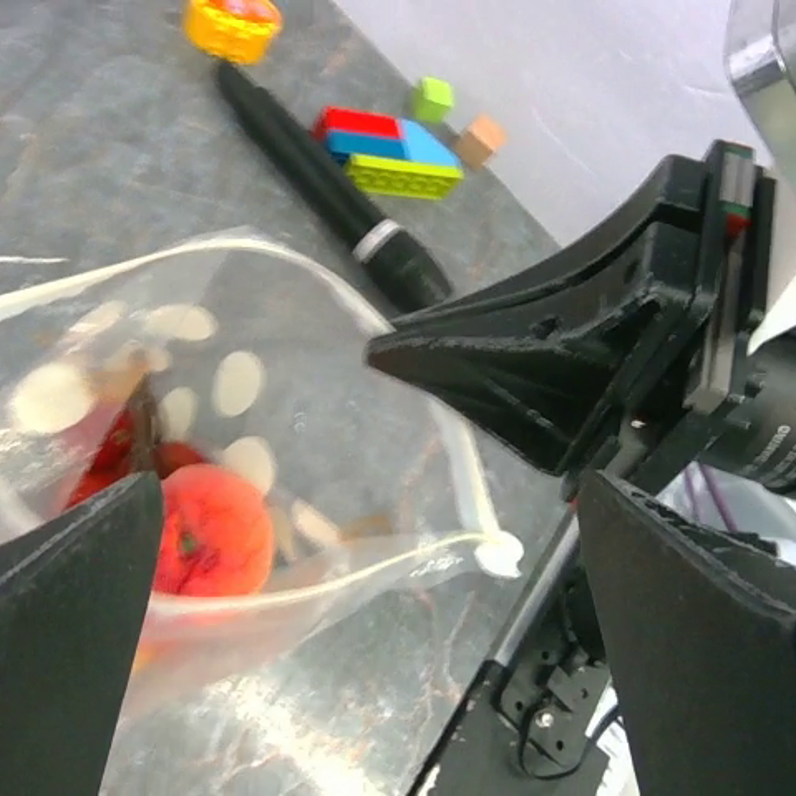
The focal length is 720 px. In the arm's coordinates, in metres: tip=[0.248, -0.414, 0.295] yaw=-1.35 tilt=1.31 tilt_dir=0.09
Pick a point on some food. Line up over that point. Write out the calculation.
Food: pixel (219, 538)
Spot straight below the gripper: (205, 583)
Offset right in the image ~ 0.003 m
Offset up in the image ~ 0.016 m
Image right, in the arm's axes = (cos(yaw), sin(yaw)) = (cos(-1.35), sin(-1.35)) = (0.219, -0.976)
Image up, in the arm's axes = (-sin(yaw), cos(yaw)) = (0.976, 0.219)
Move = offset right * image right + offset up * image up = 0.003 * (0.219, -0.976) + 0.016 * (0.976, 0.219) = (0.016, 0.001) m
Goal = tip + move = (0.248, -0.414) + (0.016, 0.001) = (0.264, -0.413) m
Distance to move = sqrt(0.016**2 + 0.001**2) = 0.016 m
Lined up already (within 0.02 m)? 0.016 < 0.02, so yes
